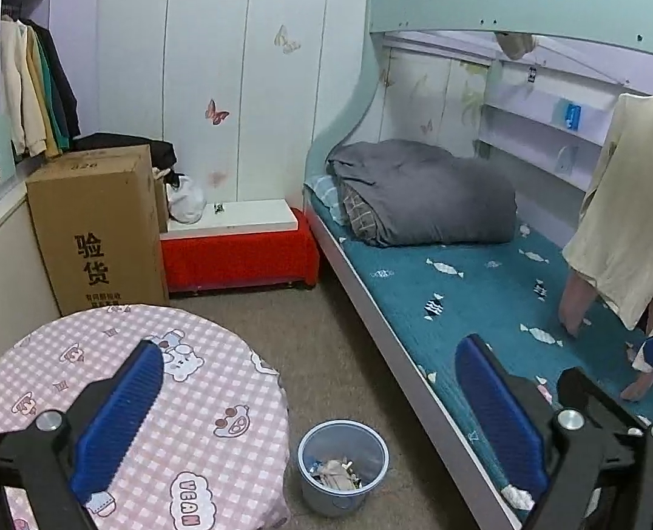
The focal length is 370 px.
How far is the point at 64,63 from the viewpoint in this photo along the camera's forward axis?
1.235 m

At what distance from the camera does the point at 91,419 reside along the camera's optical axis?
0.077m

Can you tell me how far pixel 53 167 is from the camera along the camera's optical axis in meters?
1.073

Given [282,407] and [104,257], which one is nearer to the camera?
[282,407]

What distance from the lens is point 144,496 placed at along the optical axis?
378 millimetres

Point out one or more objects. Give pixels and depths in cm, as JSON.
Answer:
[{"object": "speckled floor", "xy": [305, 336], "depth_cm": 170.9}, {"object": "tall cardboard box", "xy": [102, 233], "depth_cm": 115.2}, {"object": "grey quilt", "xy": [426, 203], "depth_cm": 155.7}, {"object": "bunk bed", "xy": [457, 294], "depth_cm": 134.9}, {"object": "red bench", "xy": [238, 254], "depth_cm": 176.1}, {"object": "round table", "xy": [175, 429], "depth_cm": 48.1}]

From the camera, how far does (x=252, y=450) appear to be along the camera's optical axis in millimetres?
473

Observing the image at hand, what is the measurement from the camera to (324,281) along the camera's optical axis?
2.098m

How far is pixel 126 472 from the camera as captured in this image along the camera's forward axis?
0.401 meters

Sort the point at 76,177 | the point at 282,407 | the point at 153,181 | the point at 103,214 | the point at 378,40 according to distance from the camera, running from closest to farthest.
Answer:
the point at 282,407, the point at 76,177, the point at 103,214, the point at 153,181, the point at 378,40

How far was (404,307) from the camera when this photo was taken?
1.256 metres

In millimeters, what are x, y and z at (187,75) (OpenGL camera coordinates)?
(-679, 924, -1568)

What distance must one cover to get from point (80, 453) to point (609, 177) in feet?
3.705

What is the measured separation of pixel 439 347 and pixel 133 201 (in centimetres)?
110.3

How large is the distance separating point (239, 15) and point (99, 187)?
110.6 cm

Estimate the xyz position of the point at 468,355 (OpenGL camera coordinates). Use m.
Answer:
(0.044, -0.028, -0.108)

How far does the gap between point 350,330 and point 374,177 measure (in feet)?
2.381

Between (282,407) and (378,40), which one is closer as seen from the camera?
(282,407)
